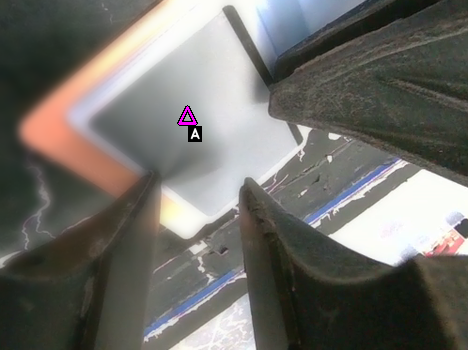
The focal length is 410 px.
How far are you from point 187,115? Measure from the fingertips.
About 2.5cm
